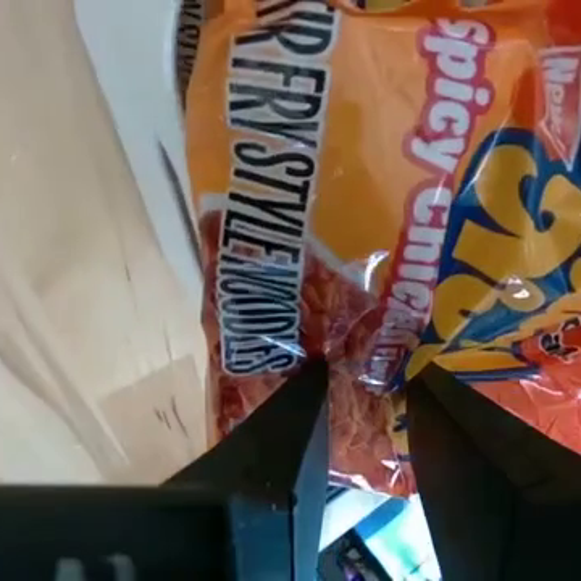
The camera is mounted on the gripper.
**Question:** My fingers vs the red-orange packet near (491, 194): how far apart, left to right (centimeters)?
**Answer:** 1.6 to the right

**Question:** Depth reading at the red-orange packet near (491, 194) (centimeters)? Digits only.
**Answer:** 8.2

